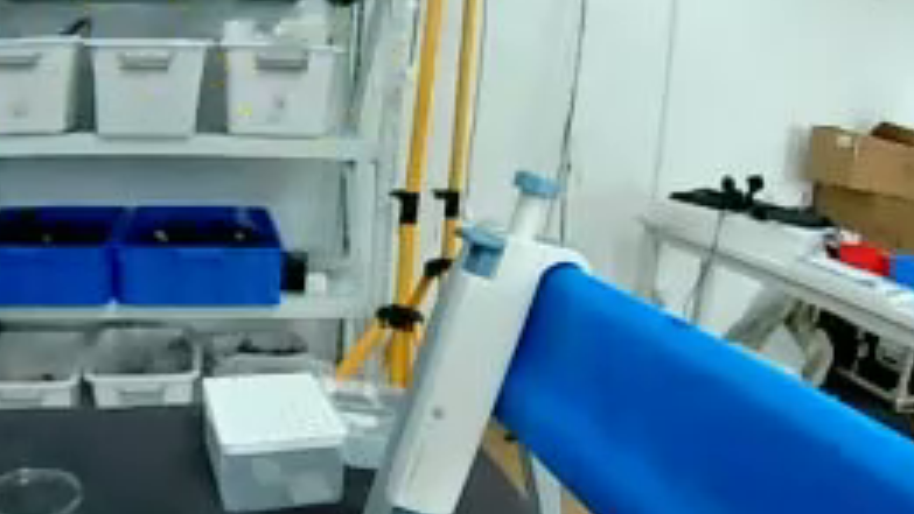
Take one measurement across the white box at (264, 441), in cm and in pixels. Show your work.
True size ≈ 10.6 cm
Opposite edges: (208, 447), (340, 434)
Size in pixels = √((340 − 208)² + (447 − 434)²) = 133 px
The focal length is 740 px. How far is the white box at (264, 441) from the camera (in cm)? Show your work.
Distance from the camera = focal length × true size / size in pixels = 740 × 10.6 / 133 = 59.0 cm
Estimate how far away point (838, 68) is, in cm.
293.2
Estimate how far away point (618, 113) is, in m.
2.655
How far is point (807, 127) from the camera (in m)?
2.971
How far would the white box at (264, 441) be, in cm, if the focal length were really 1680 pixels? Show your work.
Distance from the camera = focal length × true size / size in pixels = 1680 × 10.6 / 133 = 133.9 cm
